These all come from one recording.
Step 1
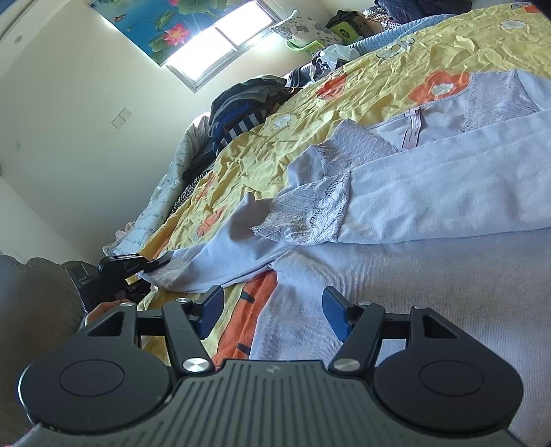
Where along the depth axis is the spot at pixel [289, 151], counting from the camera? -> approx. 40.1 cm
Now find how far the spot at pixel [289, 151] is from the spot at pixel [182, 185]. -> approx. 75.4 cm
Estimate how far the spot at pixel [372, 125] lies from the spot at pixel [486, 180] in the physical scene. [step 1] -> approx. 18.7 cm
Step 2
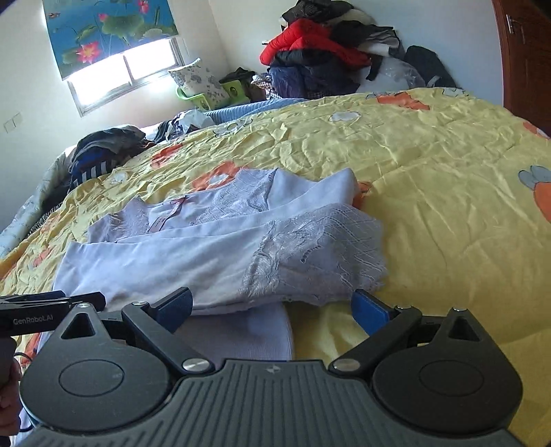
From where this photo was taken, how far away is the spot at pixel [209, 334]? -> approx. 16.3 cm
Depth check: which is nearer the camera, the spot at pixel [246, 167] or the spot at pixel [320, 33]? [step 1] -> the spot at pixel [246, 167]
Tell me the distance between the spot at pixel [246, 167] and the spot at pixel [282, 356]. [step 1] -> approx. 42.1 cm
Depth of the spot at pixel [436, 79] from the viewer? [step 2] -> approx. 113.2 cm
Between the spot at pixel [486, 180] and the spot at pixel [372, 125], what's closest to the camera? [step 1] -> the spot at pixel [486, 180]
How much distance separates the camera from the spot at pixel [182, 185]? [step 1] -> approx. 103.2 cm
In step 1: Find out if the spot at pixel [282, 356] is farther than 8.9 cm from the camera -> yes
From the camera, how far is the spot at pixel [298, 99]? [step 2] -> approx. 63.9 cm
